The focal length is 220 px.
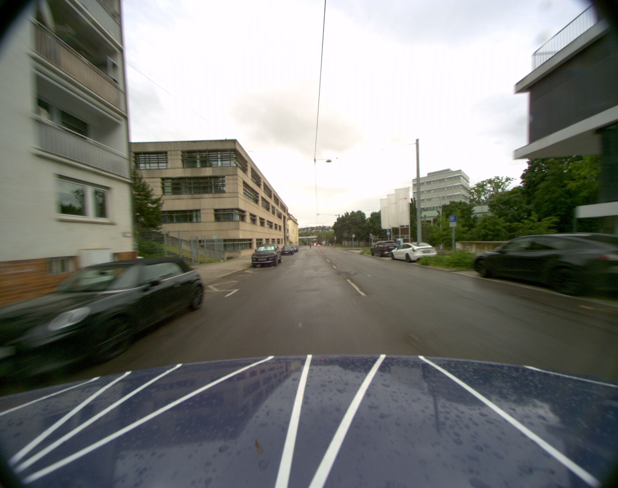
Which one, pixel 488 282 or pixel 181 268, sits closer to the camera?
pixel 181 268

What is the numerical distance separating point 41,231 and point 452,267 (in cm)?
1585

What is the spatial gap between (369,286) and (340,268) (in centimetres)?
530

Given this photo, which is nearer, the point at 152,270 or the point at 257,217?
the point at 152,270

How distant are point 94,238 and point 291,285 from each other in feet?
24.1

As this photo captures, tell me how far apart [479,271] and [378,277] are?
390cm

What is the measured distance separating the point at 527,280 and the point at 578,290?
1391 mm

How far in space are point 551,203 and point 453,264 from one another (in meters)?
44.9

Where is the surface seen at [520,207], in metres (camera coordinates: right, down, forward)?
(41.95, -7.75, 43.26)

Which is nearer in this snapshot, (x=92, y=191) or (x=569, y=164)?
(x=92, y=191)

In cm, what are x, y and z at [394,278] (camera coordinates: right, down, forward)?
(379, 144, 976)

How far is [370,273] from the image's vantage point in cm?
1127

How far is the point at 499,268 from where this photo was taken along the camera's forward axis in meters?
7.78

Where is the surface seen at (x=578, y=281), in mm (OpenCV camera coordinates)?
(6599, 855, 5349)

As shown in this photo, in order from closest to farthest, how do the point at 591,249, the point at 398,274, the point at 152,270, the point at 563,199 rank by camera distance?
the point at 152,270
the point at 591,249
the point at 398,274
the point at 563,199

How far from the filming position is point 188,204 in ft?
98.0

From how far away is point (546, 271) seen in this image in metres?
6.12

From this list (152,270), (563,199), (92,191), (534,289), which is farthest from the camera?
(563,199)

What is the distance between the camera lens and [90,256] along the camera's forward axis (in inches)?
285

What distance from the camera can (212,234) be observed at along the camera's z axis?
30.0m

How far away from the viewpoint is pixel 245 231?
32339 millimetres

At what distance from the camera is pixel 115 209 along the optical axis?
28.3 ft

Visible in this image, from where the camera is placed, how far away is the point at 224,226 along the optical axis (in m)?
30.0
